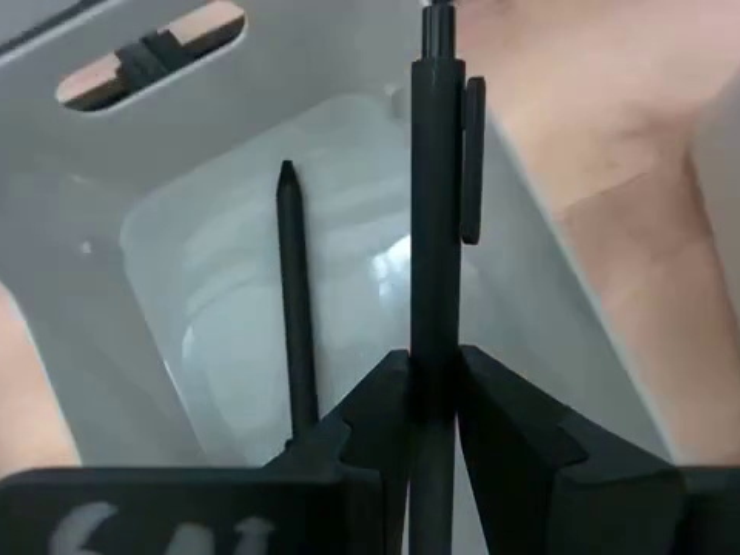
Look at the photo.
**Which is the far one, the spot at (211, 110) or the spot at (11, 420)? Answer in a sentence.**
The spot at (11, 420) is the more distant one.

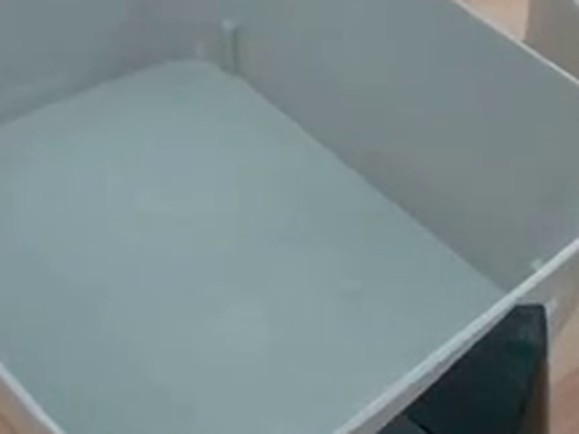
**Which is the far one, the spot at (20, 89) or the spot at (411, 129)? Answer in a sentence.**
The spot at (20, 89) is the more distant one.

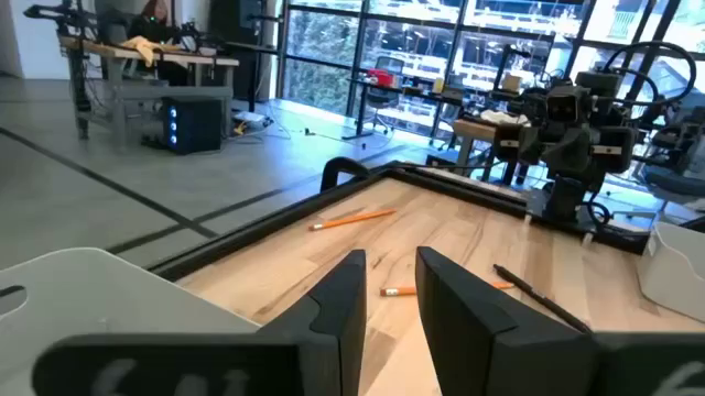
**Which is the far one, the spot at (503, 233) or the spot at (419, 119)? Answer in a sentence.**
The spot at (419, 119) is the more distant one.

